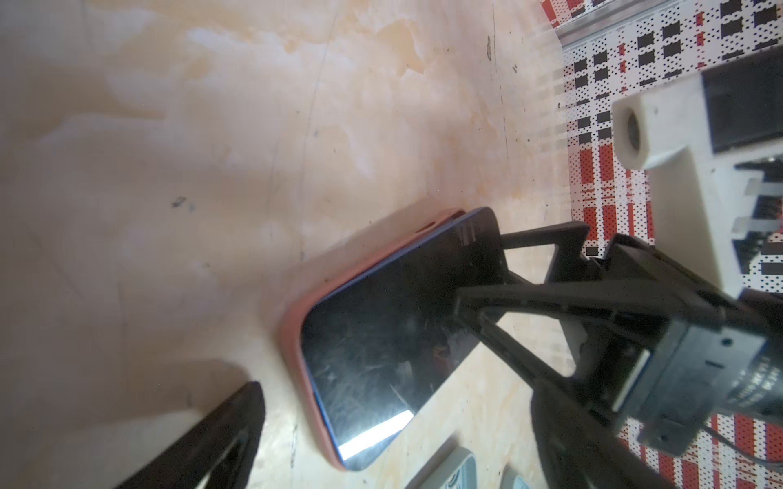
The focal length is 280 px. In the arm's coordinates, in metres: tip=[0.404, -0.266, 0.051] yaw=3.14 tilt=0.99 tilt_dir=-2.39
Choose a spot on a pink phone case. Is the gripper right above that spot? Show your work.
Pink phone case: at (294, 327)
Spot straight below the gripper: (347, 383)
Offset right in the image: about -0.021 m
Offset up in the image: about 0.022 m
Image right, in the arm's axes = (cos(yaw), sin(yaw)) = (cos(3.14), sin(3.14)) = (-1.000, 0.002)
Image up, in the arm's axes = (-sin(yaw), cos(yaw)) = (-0.002, -1.000)
Move = offset right * image right + offset up * image up = -0.021 * (-1.000, 0.002) + 0.022 * (-0.002, -1.000) = (0.021, -0.022) m
New position = tip + move = (0.404, -0.266) + (0.021, -0.022) = (0.425, -0.288) m
Distance to move = sqrt(0.021^2 + (-0.022)^2) = 0.030 m
Lined up (within 0.02 m)? 0.030 >= 0.02, so no
